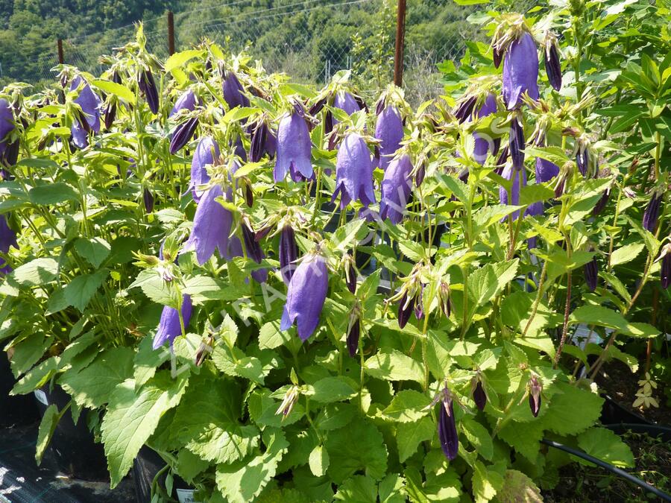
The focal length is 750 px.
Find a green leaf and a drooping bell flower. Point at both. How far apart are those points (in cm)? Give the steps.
Green leaf: at (136, 419), depth ≈ 63.7 cm
Drooping bell flower: at (306, 296), depth ≈ 54.6 cm
Offset in the image plane ≈ 18.4 cm
Depth offset = 63.7 − 54.6 = 9.1 cm
Straight-line distance = √(offset in the image plane² + depth offset²) = √(18.4² + 9.1²) = 20.5 cm
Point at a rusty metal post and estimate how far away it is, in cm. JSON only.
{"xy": [171, 33], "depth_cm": 308.4}
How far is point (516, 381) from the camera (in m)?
0.622
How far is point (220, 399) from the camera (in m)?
0.653
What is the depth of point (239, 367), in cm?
61.0
